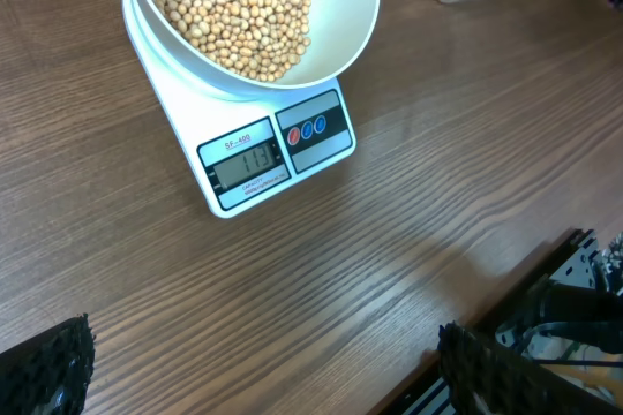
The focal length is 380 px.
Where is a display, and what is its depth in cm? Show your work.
Location: (253, 161)
Edge pixels: (218, 178), (272, 153)
Span in the image = sqrt((272 - 218)^2 + (178 - 153)^2) = 60 px
Physical span ≈ 4.9 cm
Distance = focal length * physical span / span in the image = 380 * 4.9 / 60 = 31.0 cm
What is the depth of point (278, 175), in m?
0.313
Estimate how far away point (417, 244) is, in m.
0.396
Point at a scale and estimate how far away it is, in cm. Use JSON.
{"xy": [263, 140], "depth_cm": 30.3}
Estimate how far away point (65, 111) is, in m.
0.261
